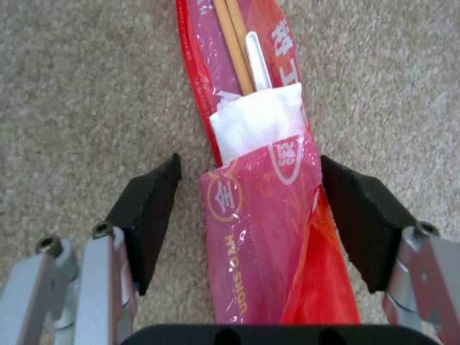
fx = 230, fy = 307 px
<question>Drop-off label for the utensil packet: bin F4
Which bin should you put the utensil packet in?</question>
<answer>Bin F4</answer>
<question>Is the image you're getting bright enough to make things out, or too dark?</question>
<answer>Bright enough</answer>
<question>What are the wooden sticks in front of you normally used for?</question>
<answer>Picking up food to eat</answer>
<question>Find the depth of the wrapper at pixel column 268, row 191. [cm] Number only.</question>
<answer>10.7</answer>
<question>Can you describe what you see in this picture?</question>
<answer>My gripper's dark fingertips are on either side of a red plastic packet holding wooden chopsticks, a white plastic utensil and a white napkin, above a speckled grey-beige surface.</answer>
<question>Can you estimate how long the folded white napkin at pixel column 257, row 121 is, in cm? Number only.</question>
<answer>4.4</answer>
